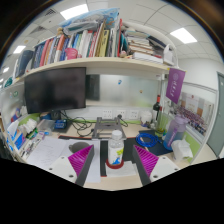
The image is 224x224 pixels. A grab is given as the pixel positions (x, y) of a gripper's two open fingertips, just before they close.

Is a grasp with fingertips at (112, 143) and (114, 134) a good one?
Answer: Yes

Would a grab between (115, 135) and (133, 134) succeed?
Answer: No

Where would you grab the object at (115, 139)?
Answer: [[105, 139], [127, 140]]

